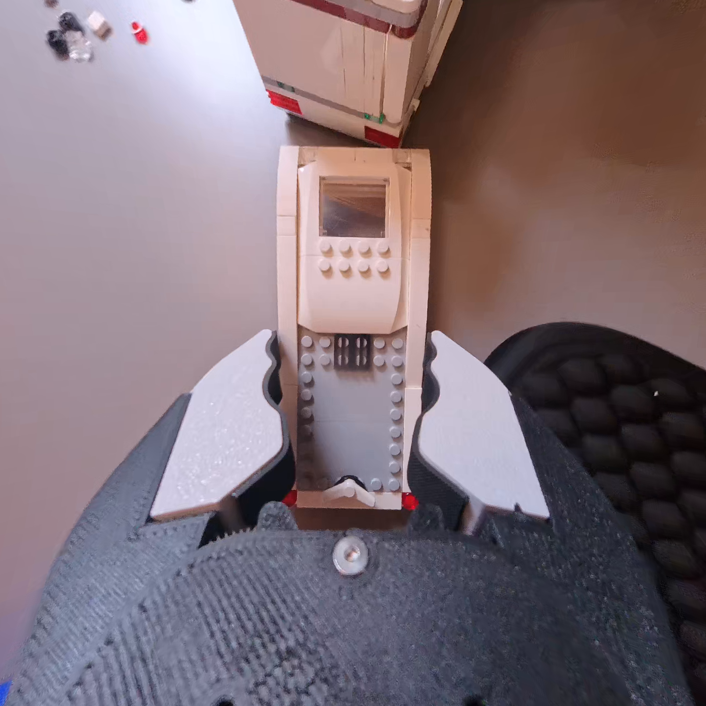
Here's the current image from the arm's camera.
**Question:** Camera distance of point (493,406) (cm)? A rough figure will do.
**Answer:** Around 9 cm.

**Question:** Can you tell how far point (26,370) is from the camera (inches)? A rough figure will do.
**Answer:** That's 6 in.

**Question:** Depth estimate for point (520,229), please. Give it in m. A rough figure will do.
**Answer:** Maybe 0.15 m.

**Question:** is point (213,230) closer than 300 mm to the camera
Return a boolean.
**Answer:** true

